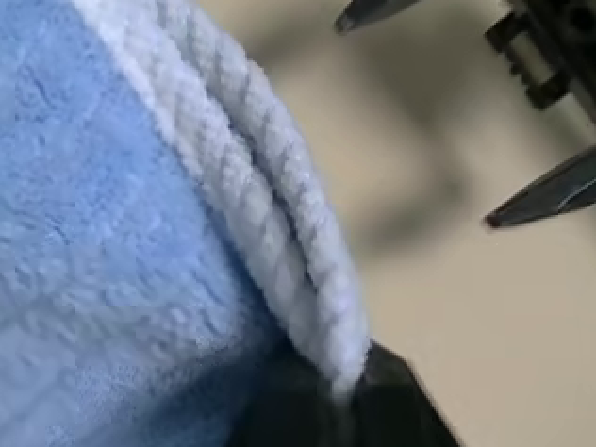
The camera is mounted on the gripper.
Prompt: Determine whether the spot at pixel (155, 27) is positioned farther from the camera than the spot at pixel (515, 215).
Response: no

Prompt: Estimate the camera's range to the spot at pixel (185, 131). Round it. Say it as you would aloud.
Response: thirteen centimetres

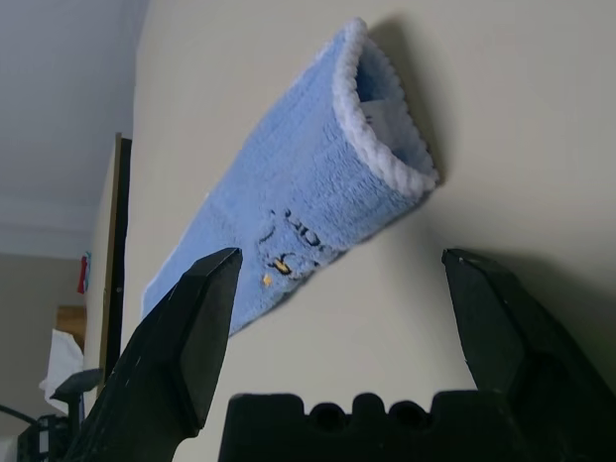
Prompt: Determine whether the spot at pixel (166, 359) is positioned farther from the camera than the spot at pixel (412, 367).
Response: no

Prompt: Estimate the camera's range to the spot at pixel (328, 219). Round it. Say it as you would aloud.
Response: seventeen centimetres

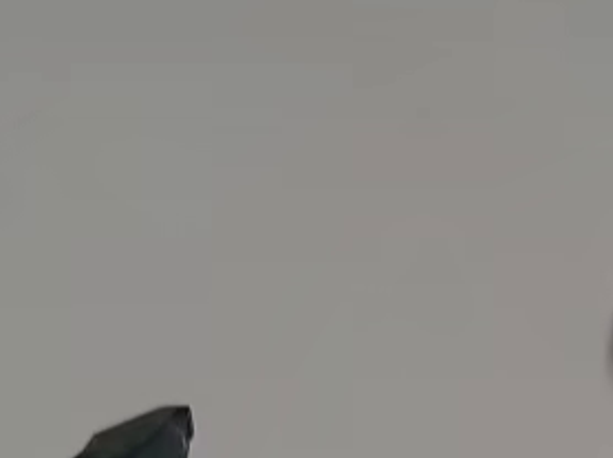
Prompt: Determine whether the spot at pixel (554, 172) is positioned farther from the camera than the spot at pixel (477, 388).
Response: yes

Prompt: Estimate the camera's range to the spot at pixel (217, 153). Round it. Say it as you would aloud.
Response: thirty-one centimetres

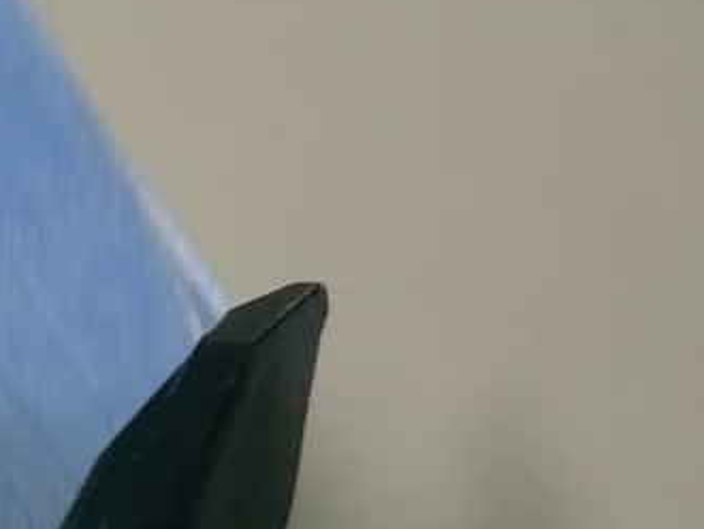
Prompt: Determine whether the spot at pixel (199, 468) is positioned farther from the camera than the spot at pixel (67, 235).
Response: no

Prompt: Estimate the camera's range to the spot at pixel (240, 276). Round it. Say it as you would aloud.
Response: twenty-four centimetres

